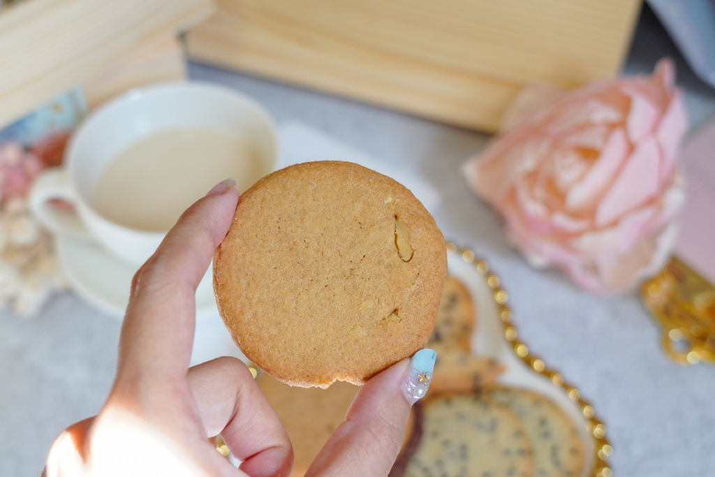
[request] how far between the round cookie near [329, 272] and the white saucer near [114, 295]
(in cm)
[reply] approx 16.1 centimetres
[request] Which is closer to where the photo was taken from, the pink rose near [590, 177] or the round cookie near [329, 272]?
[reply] The round cookie is nearer.
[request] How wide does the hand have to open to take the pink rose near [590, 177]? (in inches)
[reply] Looks like 4.5 inches.
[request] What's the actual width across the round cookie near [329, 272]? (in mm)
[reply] Around 72 millimetres, I'd say.
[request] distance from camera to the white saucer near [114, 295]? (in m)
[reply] It's about 0.433 metres away.
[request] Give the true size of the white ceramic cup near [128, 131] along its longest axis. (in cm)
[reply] About 10.4 centimetres, I think.
